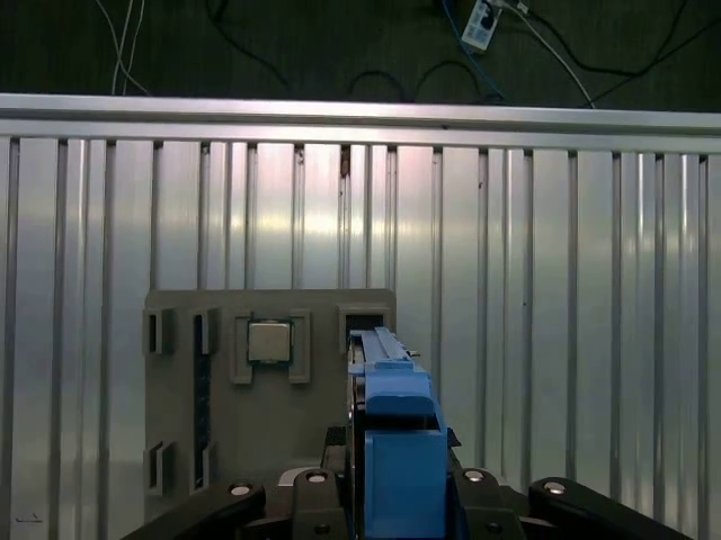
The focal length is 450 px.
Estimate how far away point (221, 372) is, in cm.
36.9
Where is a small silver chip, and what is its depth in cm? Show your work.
Position in the image: (268, 341)
Edge pixels: (248, 342), (290, 342)
Apparent span = 290 - 248 = 42 px
Real span ≈ 3.3 cm
Depth = focal length × real span / apparent span = 450 × 3.3 / 42 = 35.4 cm
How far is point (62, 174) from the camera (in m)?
0.38
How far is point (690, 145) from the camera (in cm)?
39.4
